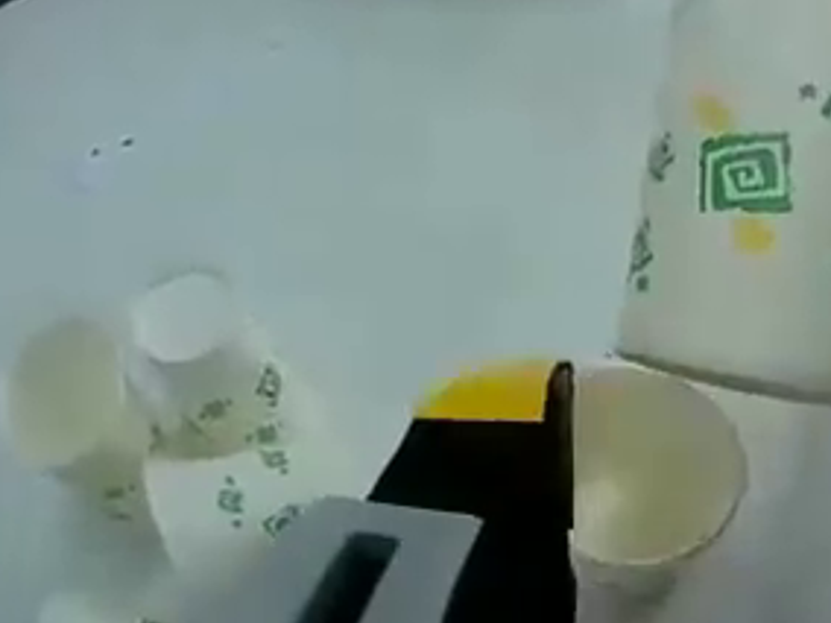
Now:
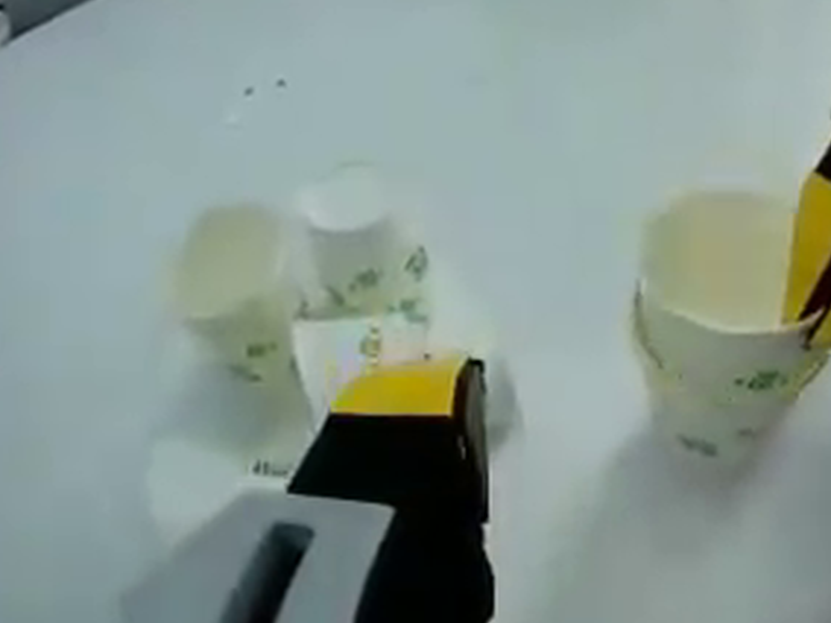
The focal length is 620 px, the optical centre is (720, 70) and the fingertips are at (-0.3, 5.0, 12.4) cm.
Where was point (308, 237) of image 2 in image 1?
[148, 365]
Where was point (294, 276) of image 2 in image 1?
[141, 403]
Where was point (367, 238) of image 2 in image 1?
[207, 368]
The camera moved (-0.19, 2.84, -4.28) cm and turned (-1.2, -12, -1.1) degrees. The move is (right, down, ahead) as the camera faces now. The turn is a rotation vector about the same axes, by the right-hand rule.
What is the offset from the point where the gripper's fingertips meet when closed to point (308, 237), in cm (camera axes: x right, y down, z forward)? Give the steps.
Match in image 1: (148, 365)
Lens distortion: too large to triangulate
Depth ≈ 22.0 cm
Right of the camera ≈ -18.0 cm
Down from the camera ≈ 7.3 cm
Offset = (right, down, depth) − fingertips = (-18.0, 7.3, 22.0) − (-0.3, 5.0, 12.4) = (-17.7, 2.3, 9.6) cm
Between the fingers? no
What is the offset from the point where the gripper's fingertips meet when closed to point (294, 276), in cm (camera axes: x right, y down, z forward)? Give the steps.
Match in image 1: (141, 403)
Lens distortion: too large to triangulate
Depth ≈ 20.3 cm
Right of the camera ≈ -17.8 cm
Down from the camera ≈ 8.6 cm
Offset = (right, down, depth) − fingertips = (-17.8, 8.6, 20.3) − (-0.3, 5.0, 12.4) = (-17.5, 3.6, 7.9) cm
Between the fingers? no
